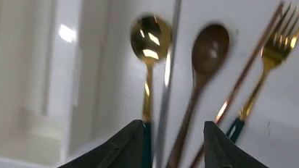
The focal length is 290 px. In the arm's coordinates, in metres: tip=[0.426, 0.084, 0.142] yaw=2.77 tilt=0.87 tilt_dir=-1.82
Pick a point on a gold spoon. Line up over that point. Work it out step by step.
Gold spoon: at (150, 38)
Where the gripper would land: (197, 108)
Offset right in the image ≈ -0.044 m
Offset up in the image ≈ 0.067 m
Image right, in the arm's axes = (cos(yaw), sin(yaw)) = (cos(2.77), sin(2.77)) = (-0.932, 0.363)
Image up, in the arm's axes = (-sin(yaw), cos(yaw)) = (-0.363, -0.932)
Move = offset right × image right + offset up × image up = -0.044 × (-0.932, 0.363) + 0.067 × (-0.363, -0.932) = (0.017, -0.078) m
Target = tip + move = (0.426, 0.084) + (0.017, -0.078) = (0.443, 0.006) m
Distance to move = √(0.017² + (-0.078)²) = 0.080 m
Lined up already (within 0.02 m)? 0.080 ≥ 0.02, so no
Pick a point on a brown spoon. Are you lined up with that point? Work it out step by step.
Brown spoon: at (210, 49)
Where the gripper would land: (197, 108)
Offset right in the image ≈ 0.013 m
Offset up in the image ≈ 0.055 m
Image right, in the arm's axes = (cos(yaw), sin(yaw)) = (cos(2.77), sin(2.77)) = (-0.932, 0.363)
Image up, in the arm's axes = (-sin(yaw), cos(yaw)) = (-0.363, -0.932)
Move = offset right × image right + offset up × image up = 0.013 × (-0.932, 0.363) + 0.055 × (-0.363, -0.932) = (-0.032, -0.047) m
Target = tip + move = (0.426, 0.084) + (-0.032, -0.047) = (0.394, 0.037) m
Distance to move = √((-0.032)² + (-0.047)²) = 0.057 m
Lined up (within 0.02 m)? 0.057 ≥ 0.02, so no
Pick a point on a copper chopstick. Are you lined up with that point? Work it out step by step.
Copper chopstick: at (250, 64)
Where the gripper would land: (197, 108)
Offset right in the image ≈ 0.050 m
Offset up in the image ≈ 0.043 m
Image right, in the arm's axes = (cos(yaw), sin(yaw)) = (cos(2.77), sin(2.77)) = (-0.932, 0.363)
Image up, in the arm's axes = (-sin(yaw), cos(yaw)) = (-0.363, -0.932)
Move = offset right × image right + offset up × image up = 0.050 × (-0.932, 0.363) + 0.043 × (-0.363, -0.932) = (-0.062, -0.022) m
Target = tip + move = (0.426, 0.084) + (-0.062, -0.022) = (0.364, 0.062) m
Distance to move = √((-0.062)² + (-0.022)²) = 0.066 m
Lined up (within 0.02 m)? 0.066 ≥ 0.02, so no
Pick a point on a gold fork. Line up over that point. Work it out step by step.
Gold fork: at (282, 38)
Where the gripper would land: (197, 108)
Offset right in the image ≈ 0.079 m
Offset up in the image ≈ 0.066 m
Image right, in the arm's axes = (cos(yaw), sin(yaw)) = (cos(2.77), sin(2.77)) = (-0.932, 0.363)
Image up, in the arm's axes = (-sin(yaw), cos(yaw)) = (-0.363, -0.932)
Move = offset right × image right + offset up × image up = 0.079 × (-0.932, 0.363) + 0.066 × (-0.363, -0.932) = (-0.098, -0.033) m
Target = tip + move = (0.426, 0.084) + (-0.098, -0.033) = (0.328, 0.051) m
Distance to move = √((-0.098)² + (-0.033)²) = 0.103 m
Lined up already (within 0.02 m)? 0.103 ≥ 0.02, so no
